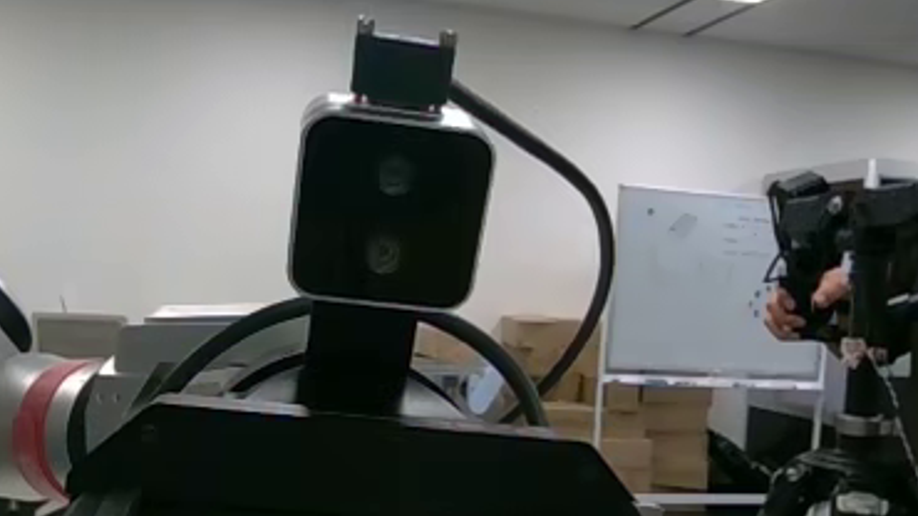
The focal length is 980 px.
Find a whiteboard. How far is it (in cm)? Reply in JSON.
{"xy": [681, 284], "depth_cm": 501.4}
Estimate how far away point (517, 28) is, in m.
5.894
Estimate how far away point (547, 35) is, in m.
5.946
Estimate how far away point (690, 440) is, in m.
5.393
